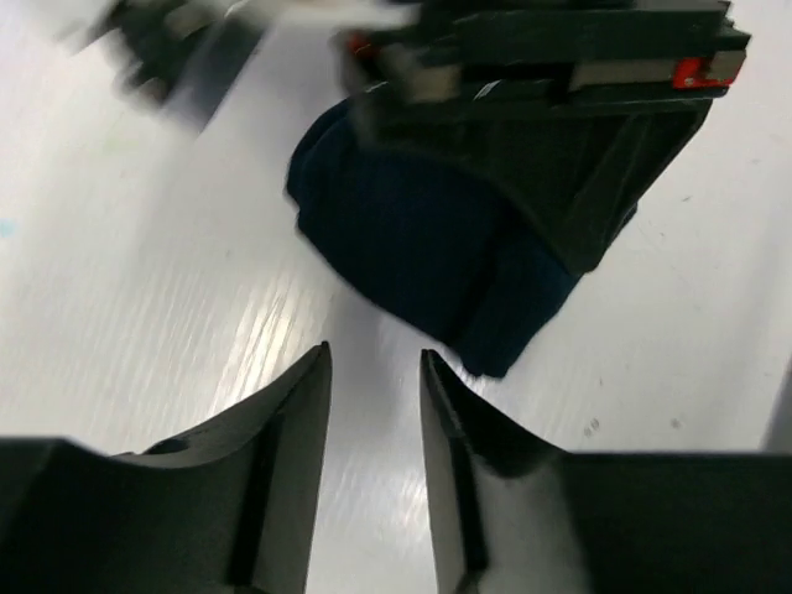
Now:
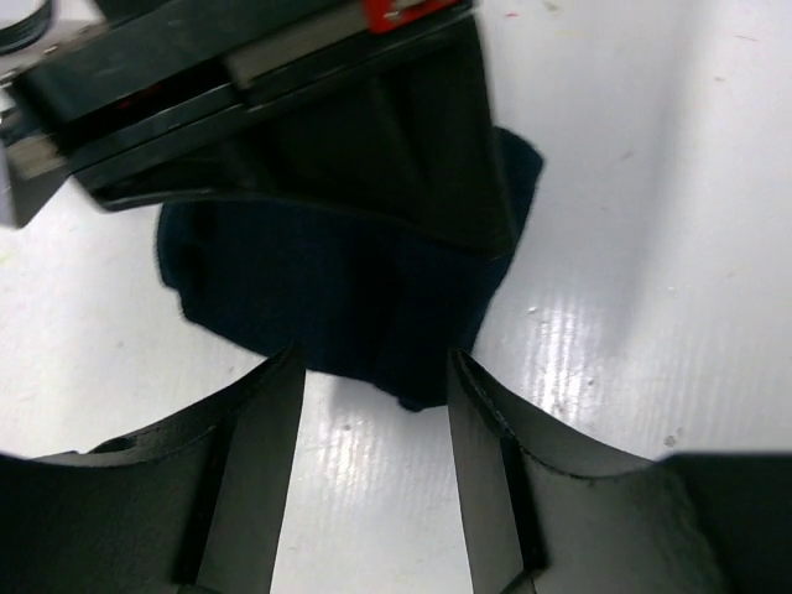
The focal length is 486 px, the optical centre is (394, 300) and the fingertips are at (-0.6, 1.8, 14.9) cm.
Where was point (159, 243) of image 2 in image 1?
[303, 155]
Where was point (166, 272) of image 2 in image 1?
[297, 183]
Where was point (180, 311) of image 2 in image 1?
[295, 221]
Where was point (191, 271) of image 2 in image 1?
[320, 191]
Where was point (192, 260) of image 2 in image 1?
[323, 181]
